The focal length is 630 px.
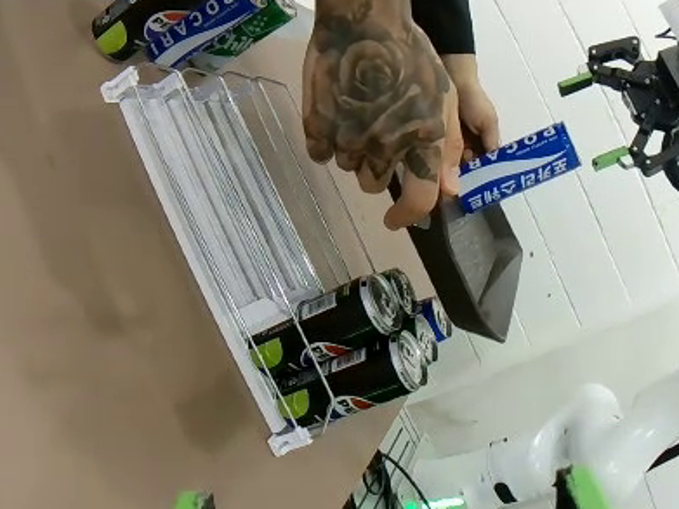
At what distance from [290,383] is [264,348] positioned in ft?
0.128

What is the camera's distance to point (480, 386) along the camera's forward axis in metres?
2.244

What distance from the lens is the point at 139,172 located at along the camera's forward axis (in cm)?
54.8

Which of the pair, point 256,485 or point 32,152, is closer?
point 32,152

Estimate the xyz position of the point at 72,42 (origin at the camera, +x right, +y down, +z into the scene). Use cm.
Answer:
(-24.8, -19.5, 52.3)

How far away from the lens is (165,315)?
19.99 inches

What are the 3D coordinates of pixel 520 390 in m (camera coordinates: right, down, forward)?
(0.654, 0.491, 2.190)

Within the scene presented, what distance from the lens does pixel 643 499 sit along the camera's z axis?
2227mm

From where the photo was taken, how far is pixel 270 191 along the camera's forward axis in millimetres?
738

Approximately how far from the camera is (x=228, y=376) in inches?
21.59

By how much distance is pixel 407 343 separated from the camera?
1.798 feet

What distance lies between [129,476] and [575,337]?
194.1 centimetres

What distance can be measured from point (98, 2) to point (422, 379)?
1.613 feet

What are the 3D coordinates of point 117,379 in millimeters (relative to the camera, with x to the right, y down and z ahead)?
(-163, 88, 433)

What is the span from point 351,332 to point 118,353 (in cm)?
19.2

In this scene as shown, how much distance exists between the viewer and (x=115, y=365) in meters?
0.436

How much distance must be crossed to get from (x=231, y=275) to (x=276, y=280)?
0.263 ft

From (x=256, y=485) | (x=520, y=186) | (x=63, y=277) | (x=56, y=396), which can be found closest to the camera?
(x=56, y=396)

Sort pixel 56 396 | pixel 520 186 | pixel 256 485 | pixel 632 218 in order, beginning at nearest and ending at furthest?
1. pixel 56 396
2. pixel 256 485
3. pixel 520 186
4. pixel 632 218

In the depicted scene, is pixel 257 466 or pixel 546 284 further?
pixel 546 284

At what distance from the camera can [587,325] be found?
6.730ft

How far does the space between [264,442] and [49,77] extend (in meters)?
0.372
